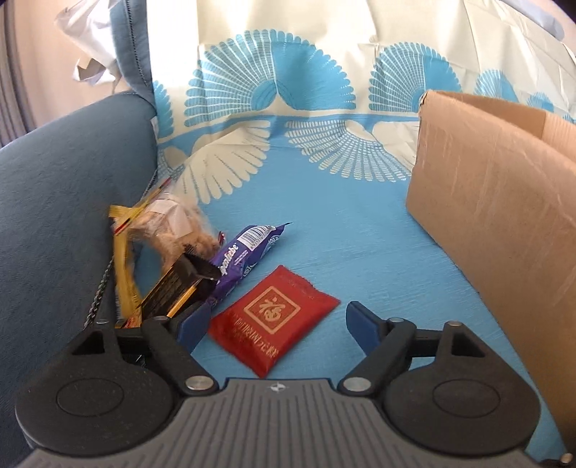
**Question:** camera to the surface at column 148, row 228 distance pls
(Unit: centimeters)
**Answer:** ~19.1 cm

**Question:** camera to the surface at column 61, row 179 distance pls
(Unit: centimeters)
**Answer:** ~14.7 cm

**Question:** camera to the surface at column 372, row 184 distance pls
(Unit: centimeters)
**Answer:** ~31.5 cm

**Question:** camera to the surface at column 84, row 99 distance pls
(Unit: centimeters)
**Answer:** ~50.2 cm

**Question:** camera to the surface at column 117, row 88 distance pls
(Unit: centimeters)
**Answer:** ~42.1 cm

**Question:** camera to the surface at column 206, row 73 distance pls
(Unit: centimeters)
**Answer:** ~32.1 cm

